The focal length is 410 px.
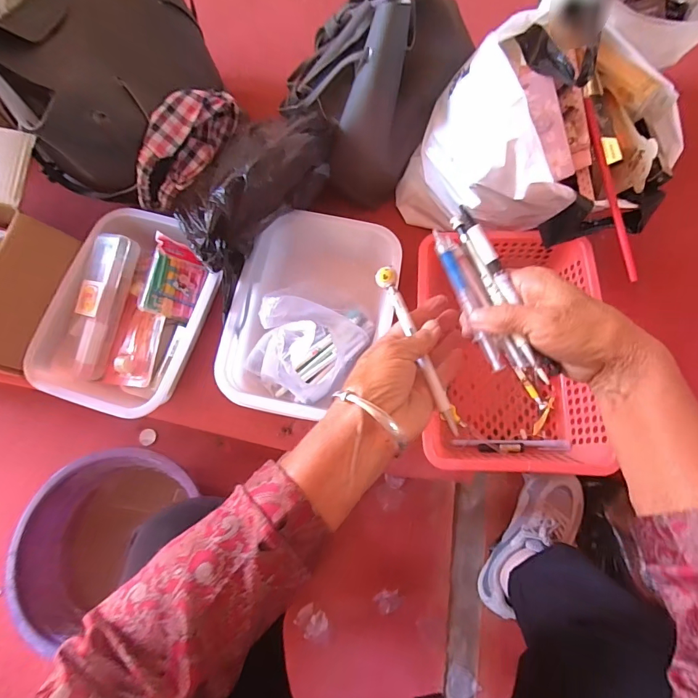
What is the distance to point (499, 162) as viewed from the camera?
0.476m

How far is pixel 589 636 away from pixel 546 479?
0.362 m

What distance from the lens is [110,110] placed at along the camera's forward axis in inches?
20.71

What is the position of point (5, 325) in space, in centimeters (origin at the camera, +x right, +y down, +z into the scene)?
(-50.8, -3.5, 60.5)

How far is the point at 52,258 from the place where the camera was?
64.7 cm

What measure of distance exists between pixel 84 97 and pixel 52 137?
0.212 ft

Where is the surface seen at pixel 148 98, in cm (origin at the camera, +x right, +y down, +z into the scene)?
(-28.5, -35.7, 58.1)

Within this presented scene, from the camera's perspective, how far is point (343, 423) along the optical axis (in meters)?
0.267

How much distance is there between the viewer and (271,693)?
36.7cm

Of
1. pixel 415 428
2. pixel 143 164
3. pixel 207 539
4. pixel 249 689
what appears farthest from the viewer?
pixel 143 164

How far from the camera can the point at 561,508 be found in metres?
0.648

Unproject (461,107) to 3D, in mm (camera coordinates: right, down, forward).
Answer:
(144, -310, 524)

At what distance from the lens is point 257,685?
0.368 meters

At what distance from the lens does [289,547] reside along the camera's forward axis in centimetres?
24.9

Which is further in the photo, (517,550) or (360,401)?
(517,550)

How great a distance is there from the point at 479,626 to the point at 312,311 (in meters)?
0.565

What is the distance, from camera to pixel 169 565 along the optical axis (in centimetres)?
24.0

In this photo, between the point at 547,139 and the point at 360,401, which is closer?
the point at 360,401

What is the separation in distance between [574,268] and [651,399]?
368mm

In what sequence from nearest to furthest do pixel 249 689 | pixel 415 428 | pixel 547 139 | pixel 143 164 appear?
pixel 415 428 → pixel 249 689 → pixel 547 139 → pixel 143 164

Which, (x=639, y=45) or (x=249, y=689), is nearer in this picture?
(x=249, y=689)

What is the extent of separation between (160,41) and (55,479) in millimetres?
691

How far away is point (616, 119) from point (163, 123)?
0.587 meters
